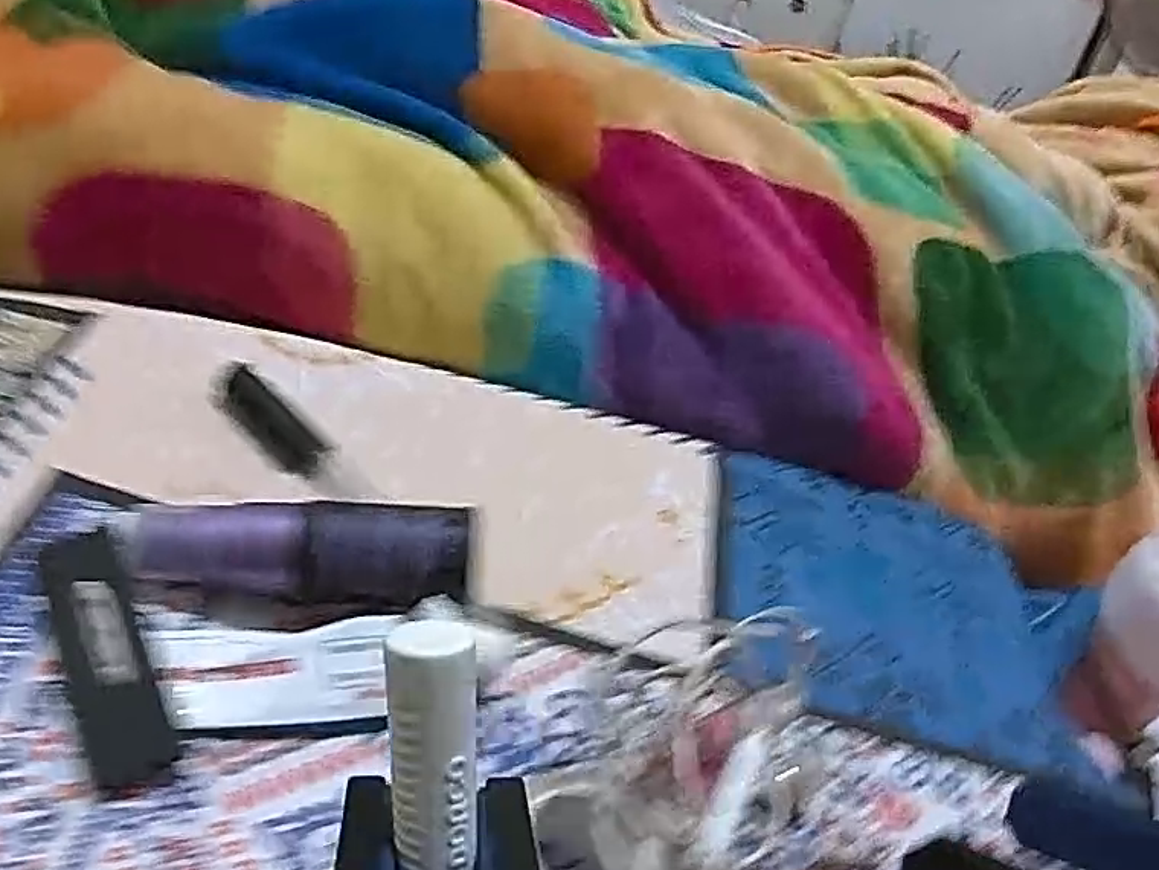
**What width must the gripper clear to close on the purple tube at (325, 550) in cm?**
It's about 2.3 centimeters across.

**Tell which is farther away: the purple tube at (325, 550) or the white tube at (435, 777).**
The purple tube is farther.

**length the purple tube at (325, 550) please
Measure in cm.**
I'd say 8.8 centimeters.

